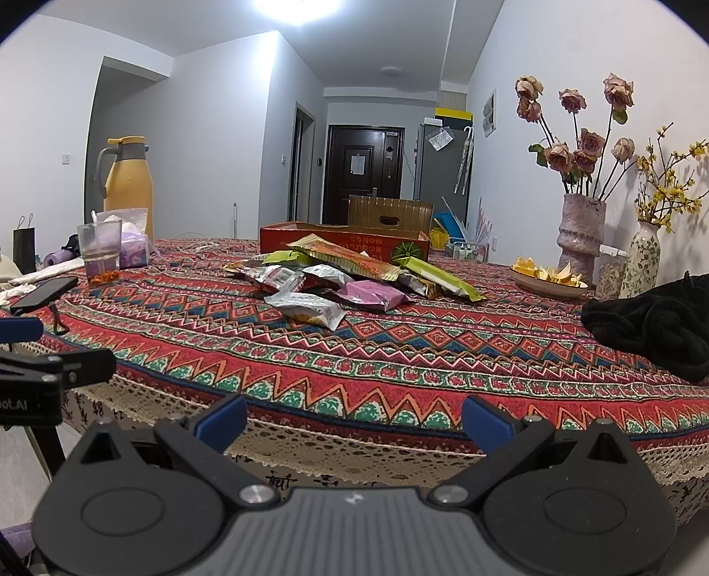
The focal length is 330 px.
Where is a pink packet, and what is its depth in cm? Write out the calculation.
Position in the image: (377, 297)
Endpoints: (343, 287), (402, 303)
Size in the image = √((402 − 343)² + (303 − 287)²) = 61 px
Real size ≈ 7.7 cm
Distance = focal length × real size / size in the image = 330 × 7.7 / 61 = 41.7 cm
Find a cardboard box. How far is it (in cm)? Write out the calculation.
Position in the image: (382, 244)
Endpoints: (259, 236), (429, 248)
Size in the image = √((429 − 259)² + (248 − 236)²) = 170 px
Real size ≈ 32.2 cm
Distance = focal length × real size / size in the image = 330 × 32.2 / 170 = 62.5 cm
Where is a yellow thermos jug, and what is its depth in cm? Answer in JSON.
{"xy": [129, 183], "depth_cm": 59.0}
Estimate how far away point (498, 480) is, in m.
0.059
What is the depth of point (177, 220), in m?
3.004
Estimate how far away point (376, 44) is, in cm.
262.0
